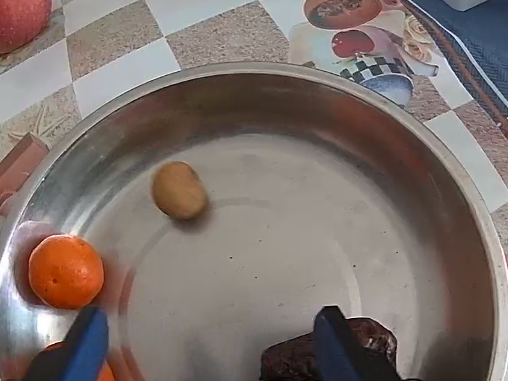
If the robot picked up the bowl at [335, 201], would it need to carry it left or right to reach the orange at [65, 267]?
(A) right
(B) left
B
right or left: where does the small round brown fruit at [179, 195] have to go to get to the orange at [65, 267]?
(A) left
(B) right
A
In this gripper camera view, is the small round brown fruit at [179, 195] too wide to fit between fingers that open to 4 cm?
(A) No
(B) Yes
A
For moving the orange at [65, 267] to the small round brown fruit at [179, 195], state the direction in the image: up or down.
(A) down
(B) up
B
